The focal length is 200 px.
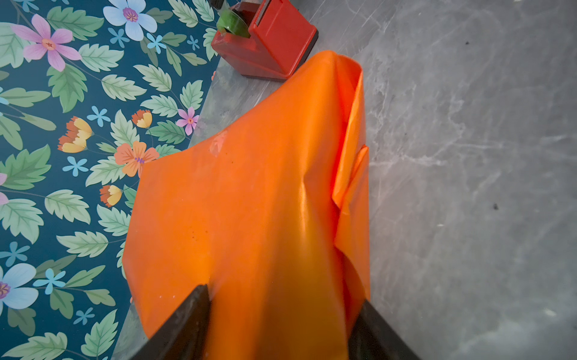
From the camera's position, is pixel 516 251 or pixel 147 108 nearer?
pixel 516 251

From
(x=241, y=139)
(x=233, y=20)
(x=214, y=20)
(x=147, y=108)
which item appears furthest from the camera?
(x=214, y=20)

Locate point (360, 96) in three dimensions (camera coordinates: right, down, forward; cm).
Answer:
(4.0, -3.8, 9.6)

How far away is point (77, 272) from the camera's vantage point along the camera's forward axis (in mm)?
370

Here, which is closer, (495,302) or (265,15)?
(495,302)

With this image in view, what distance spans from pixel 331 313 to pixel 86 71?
0.529 meters

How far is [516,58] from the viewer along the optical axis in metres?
0.105

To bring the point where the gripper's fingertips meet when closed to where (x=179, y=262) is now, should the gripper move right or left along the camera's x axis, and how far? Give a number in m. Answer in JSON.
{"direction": "left", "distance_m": 0.059}

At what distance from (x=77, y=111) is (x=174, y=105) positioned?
166 millimetres

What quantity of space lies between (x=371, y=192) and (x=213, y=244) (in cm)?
10.3

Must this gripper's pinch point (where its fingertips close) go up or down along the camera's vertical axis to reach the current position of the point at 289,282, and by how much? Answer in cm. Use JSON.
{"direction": "up", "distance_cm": 2.0}

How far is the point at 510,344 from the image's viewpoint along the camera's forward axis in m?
0.079

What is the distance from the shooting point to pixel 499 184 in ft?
0.311

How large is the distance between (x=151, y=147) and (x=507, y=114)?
1.688ft

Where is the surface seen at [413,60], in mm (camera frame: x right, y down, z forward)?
(97, -81, 143)

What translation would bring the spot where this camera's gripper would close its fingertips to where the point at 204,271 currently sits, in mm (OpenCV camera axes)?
(-38, -7, 14)

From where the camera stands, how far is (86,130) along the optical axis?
37.3 centimetres

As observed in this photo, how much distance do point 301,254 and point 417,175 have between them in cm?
9.5

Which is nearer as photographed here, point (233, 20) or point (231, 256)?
point (231, 256)

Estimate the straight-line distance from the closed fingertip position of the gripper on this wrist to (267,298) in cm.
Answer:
2.8

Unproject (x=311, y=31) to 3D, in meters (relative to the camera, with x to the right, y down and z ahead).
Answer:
(0.038, -0.158, 0.225)

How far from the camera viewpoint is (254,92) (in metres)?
0.304

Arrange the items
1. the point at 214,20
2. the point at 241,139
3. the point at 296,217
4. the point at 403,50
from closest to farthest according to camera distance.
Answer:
the point at 296,217, the point at 241,139, the point at 403,50, the point at 214,20

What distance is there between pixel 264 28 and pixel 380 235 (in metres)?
0.207

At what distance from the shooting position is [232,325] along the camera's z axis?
77 mm

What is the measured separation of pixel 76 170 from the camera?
0.366m

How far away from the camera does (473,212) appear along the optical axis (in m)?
0.098
